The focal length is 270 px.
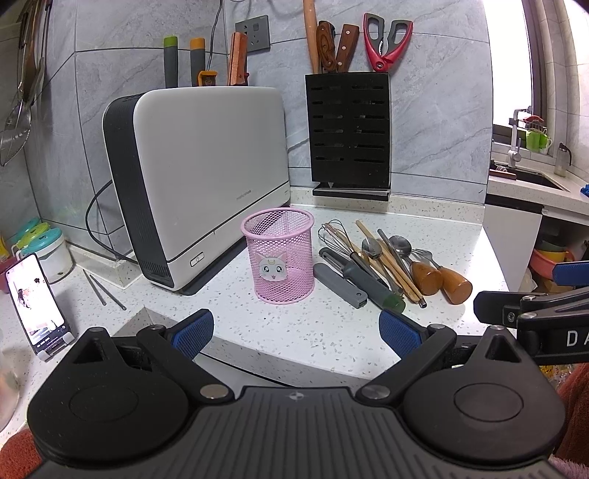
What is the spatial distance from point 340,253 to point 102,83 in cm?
47.1

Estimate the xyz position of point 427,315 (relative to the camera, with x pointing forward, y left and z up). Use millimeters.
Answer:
(291, -156, -82)

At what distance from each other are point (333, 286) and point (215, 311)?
0.507ft

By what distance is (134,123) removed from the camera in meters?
0.239

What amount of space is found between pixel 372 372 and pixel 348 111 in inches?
17.01

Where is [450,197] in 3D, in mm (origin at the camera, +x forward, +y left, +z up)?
(500, -321, 101)

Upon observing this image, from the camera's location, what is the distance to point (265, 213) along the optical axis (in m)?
0.357

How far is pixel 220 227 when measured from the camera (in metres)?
0.409

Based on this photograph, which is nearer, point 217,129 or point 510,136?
point 217,129

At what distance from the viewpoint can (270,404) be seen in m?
0.056

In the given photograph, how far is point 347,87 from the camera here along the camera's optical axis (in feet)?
1.432

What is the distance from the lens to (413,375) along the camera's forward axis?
6.5 centimetres

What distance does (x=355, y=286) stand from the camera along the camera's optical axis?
337mm

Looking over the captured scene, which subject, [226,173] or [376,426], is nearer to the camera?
[376,426]

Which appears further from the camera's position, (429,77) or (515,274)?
(515,274)

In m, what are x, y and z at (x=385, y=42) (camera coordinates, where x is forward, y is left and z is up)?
(0.397, -0.172, 0.388)

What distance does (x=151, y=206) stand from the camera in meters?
0.286

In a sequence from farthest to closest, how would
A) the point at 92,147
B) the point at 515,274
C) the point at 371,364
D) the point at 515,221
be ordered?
the point at 515,274 > the point at 515,221 > the point at 92,147 > the point at 371,364

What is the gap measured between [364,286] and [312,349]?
10.9cm

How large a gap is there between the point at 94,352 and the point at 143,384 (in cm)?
3.8

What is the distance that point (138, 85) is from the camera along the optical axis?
1.136ft

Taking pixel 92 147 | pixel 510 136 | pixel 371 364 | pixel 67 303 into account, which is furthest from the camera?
pixel 510 136

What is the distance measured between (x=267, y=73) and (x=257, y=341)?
0.544 m
